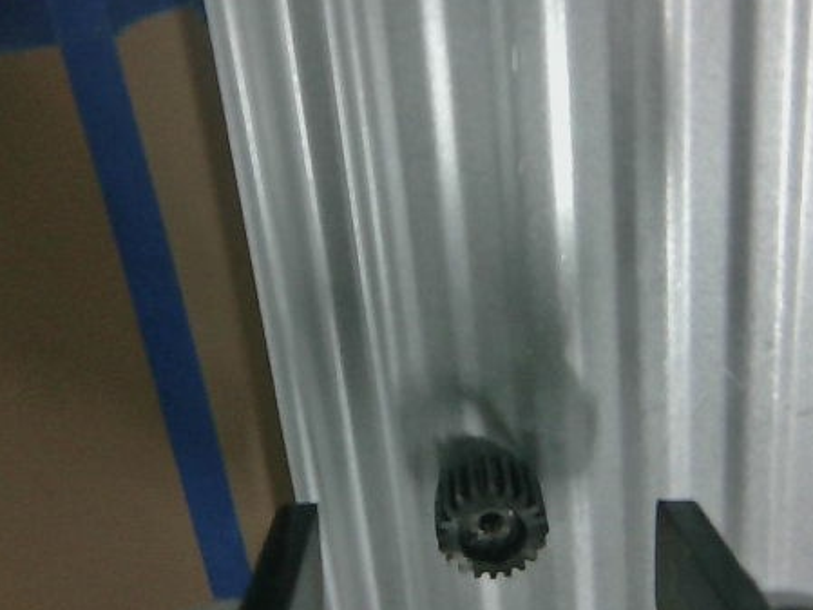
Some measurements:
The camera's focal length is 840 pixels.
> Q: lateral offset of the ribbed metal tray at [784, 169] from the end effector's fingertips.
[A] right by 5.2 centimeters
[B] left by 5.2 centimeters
[A]
